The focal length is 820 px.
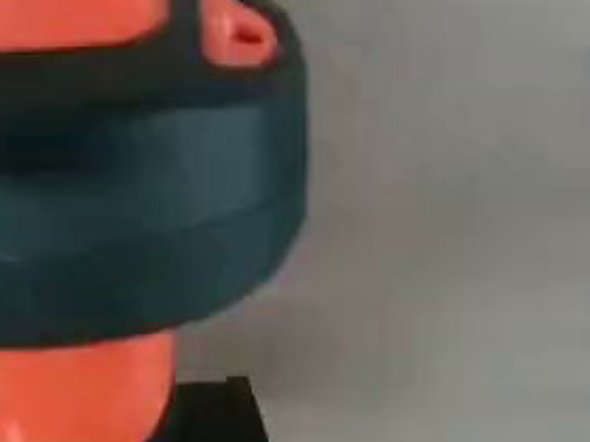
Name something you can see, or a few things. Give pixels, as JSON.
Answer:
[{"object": "small black pistol-shaped barcode scanner", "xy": [37, 125]}]

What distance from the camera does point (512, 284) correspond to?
0.216 metres

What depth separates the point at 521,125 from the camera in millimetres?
198

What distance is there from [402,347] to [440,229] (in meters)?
0.034

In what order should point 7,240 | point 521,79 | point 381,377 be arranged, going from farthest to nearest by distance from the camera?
point 381,377
point 521,79
point 7,240

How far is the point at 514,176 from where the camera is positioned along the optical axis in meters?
0.203

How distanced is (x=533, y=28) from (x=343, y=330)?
3.35 inches

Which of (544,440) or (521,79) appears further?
(544,440)

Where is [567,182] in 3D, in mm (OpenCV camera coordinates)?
(63, -9, 206)

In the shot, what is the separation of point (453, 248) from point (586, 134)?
0.131 ft

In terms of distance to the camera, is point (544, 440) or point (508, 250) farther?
point (544, 440)

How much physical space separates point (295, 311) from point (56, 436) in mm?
114

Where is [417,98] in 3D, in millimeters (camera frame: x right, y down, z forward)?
(27, -28, 191)

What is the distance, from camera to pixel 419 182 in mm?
200

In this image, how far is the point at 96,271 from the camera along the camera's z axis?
7.4 cm

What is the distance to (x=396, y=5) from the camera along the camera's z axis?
180mm

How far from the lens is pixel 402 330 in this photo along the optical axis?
0.714 ft

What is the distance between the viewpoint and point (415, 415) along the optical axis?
230 millimetres
